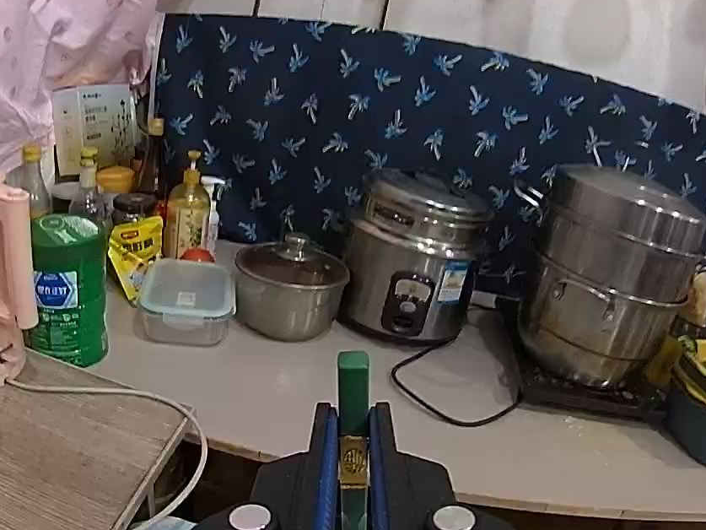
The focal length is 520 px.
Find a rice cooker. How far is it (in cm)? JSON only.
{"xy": [419, 274], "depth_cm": 81.3}
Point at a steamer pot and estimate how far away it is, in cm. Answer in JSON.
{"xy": [613, 274], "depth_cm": 68.6}
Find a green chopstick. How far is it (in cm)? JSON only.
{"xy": [353, 393], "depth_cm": 11.3}
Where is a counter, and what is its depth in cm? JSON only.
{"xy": [266, 393], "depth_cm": 68.9}
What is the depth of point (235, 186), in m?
1.139
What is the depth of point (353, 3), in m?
1.024
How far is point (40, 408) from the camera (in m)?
0.507
